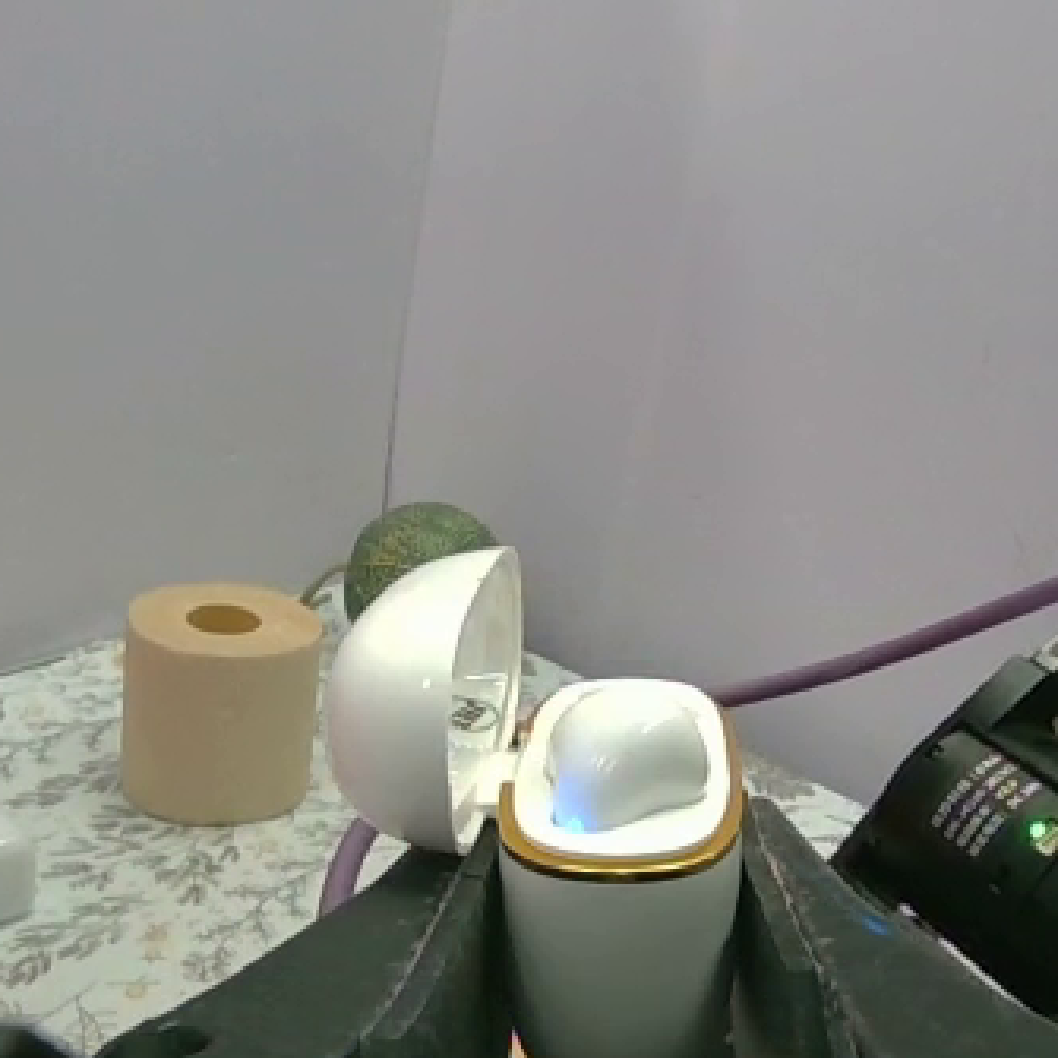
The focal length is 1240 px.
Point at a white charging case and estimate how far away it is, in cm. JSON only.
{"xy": [617, 958], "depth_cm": 10.7}
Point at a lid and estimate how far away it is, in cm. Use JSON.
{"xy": [418, 696], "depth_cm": 10.4}
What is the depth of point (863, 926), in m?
0.099
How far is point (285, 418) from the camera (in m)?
0.973
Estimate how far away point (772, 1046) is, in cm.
8.6
